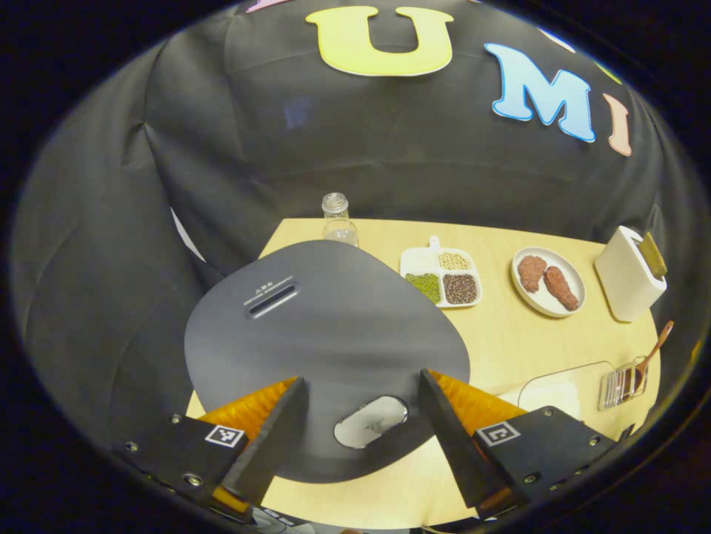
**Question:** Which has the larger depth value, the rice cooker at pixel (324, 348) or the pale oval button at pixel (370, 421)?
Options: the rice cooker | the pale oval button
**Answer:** the rice cooker

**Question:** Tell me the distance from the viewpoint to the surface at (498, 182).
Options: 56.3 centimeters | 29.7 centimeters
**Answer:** 56.3 centimeters

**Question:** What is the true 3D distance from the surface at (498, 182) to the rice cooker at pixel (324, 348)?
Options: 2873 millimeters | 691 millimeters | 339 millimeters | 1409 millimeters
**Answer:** 691 millimeters

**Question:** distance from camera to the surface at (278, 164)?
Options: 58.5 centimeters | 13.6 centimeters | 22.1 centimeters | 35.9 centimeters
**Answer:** 58.5 centimeters

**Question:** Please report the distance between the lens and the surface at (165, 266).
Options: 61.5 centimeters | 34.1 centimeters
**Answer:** 61.5 centimeters

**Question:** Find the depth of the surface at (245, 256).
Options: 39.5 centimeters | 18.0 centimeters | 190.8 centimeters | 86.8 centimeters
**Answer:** 86.8 centimeters

